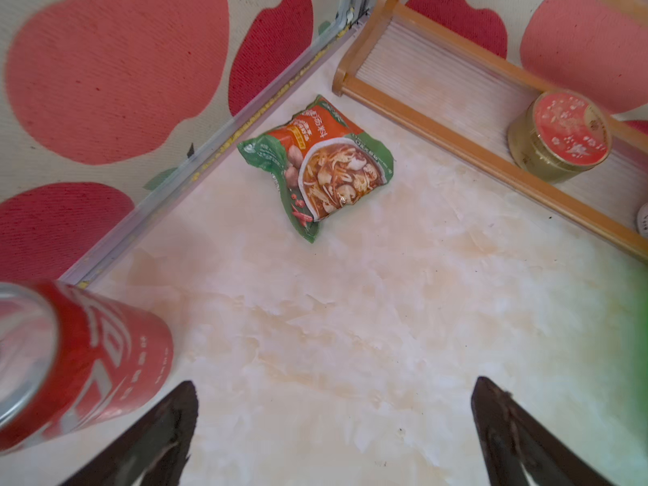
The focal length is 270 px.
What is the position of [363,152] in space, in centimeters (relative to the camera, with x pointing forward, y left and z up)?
(28.2, -4.2, 8.9)

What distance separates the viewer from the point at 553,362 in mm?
251

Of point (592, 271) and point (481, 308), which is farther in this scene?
point (592, 271)

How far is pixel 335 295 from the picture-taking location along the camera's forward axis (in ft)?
0.81

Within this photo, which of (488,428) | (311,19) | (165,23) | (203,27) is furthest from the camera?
(311,19)

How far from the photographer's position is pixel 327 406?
0.21m

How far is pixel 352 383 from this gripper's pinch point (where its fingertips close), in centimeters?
14.1

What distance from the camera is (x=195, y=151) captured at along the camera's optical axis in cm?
32.9

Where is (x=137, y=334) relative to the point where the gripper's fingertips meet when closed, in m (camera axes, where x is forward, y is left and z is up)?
(0.062, 0.108, 0.000)

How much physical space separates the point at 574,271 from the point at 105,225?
19.29 inches

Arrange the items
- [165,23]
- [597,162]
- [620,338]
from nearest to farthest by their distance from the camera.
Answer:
[165,23]
[620,338]
[597,162]

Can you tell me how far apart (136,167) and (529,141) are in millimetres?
422

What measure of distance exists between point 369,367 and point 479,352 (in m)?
0.10

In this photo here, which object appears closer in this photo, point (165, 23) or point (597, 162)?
point (165, 23)

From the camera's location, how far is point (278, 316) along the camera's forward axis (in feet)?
0.77

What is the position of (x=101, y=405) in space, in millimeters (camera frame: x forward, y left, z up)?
(132, 105, -71)

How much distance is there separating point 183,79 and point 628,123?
56.5 cm

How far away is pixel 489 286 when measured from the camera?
0.27m

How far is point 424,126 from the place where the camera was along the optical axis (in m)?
0.30

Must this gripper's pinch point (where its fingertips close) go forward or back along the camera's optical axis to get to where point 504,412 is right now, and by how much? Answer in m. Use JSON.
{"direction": "back", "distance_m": 0.019}

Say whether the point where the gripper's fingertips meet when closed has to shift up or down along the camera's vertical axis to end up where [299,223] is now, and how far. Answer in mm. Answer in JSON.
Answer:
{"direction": "up", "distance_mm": 65}

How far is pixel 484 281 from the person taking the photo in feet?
0.89

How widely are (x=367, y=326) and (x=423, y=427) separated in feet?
0.28

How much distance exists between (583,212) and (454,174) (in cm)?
14.0

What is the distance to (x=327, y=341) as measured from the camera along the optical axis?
231 millimetres

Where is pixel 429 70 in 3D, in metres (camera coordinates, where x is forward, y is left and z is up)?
(0.368, -0.146, 0.224)

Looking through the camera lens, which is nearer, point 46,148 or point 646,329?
point 46,148
